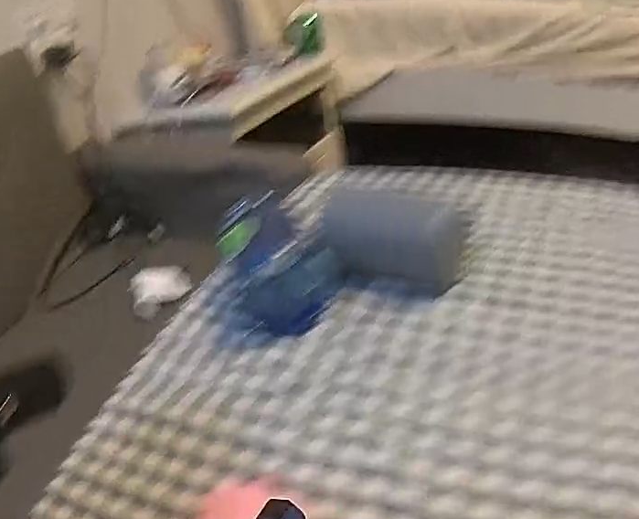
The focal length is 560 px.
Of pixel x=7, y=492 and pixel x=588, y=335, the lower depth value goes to pixel x=588, y=335.
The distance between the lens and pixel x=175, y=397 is 0.364 meters.
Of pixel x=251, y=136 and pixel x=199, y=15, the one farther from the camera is pixel x=199, y=15.
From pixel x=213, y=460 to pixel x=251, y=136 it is 1.092 meters.
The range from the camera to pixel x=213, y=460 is 0.310 meters.
